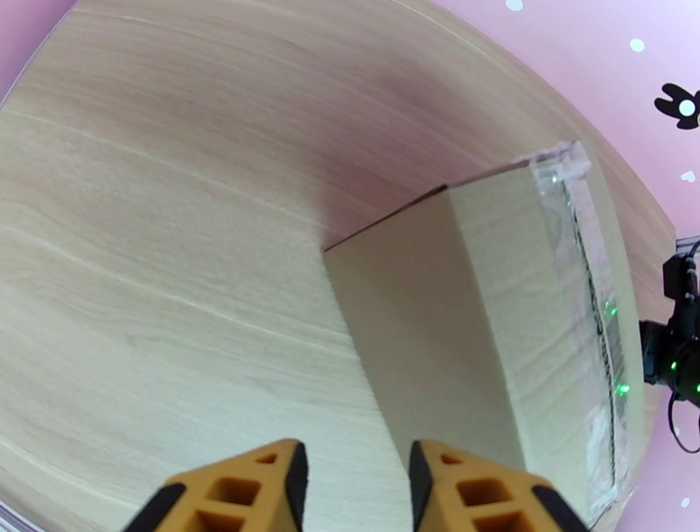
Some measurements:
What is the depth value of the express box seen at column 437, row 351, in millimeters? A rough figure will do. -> 173 mm
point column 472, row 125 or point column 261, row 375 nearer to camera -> point column 261, row 375
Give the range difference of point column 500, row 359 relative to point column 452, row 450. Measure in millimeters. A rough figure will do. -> 51 mm
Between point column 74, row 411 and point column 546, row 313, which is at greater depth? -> point column 74, row 411
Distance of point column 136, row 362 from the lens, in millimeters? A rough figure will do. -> 225 mm
